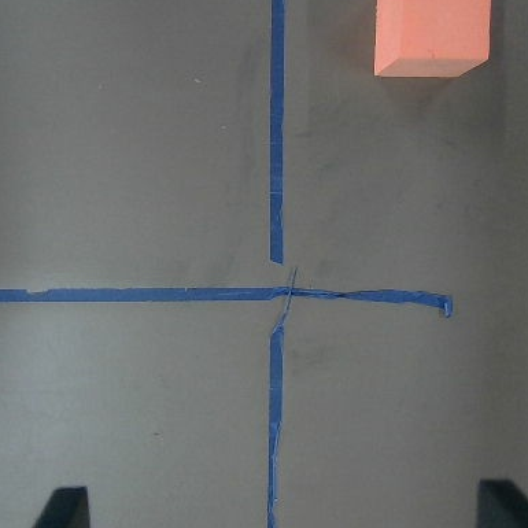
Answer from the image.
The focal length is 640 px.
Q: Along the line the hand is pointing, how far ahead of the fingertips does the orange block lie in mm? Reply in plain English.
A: Close to 278 mm.
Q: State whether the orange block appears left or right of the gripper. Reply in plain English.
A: right
